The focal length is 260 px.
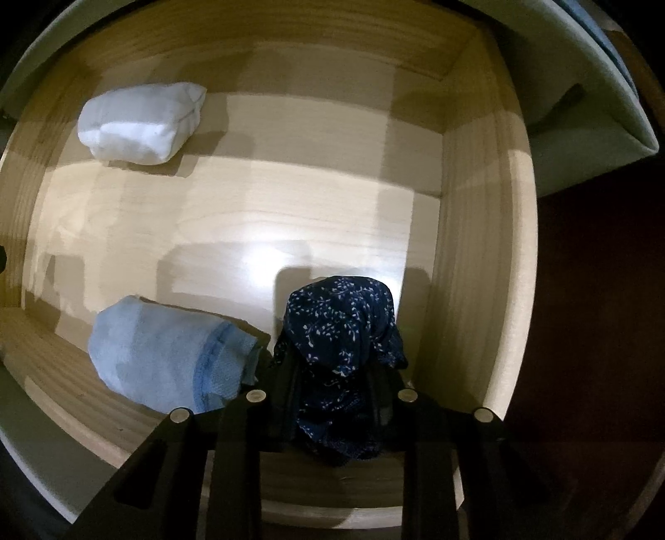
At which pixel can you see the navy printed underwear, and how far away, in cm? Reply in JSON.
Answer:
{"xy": [341, 332], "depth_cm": 9.5}

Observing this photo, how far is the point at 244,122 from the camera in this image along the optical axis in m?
0.134

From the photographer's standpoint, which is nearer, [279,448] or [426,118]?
[279,448]

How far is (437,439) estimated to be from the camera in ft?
0.183

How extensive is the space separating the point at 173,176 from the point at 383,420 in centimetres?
16.8

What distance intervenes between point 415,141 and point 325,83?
0.245 feet

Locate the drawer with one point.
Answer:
[470, 233]

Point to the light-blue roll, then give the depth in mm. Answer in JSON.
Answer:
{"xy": [166, 366], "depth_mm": 95}

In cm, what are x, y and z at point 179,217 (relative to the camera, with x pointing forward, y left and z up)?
(12.9, 8.9, 3.7)

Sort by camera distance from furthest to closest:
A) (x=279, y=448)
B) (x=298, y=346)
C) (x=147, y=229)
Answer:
(x=147, y=229)
(x=298, y=346)
(x=279, y=448)

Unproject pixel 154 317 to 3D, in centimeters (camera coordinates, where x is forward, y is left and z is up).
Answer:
(10.7, 8.9, -1.9)

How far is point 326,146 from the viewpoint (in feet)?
0.449

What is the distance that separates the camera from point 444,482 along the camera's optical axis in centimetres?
4.2

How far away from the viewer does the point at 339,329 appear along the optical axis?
3.76 inches

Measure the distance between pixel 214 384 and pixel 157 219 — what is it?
0.343 feet

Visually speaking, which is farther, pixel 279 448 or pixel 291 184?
pixel 291 184

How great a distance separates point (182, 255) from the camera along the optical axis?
0.420 ft

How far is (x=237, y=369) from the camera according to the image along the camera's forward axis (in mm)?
98

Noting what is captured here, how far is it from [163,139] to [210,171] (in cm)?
3.7

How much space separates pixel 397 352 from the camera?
10.6 centimetres
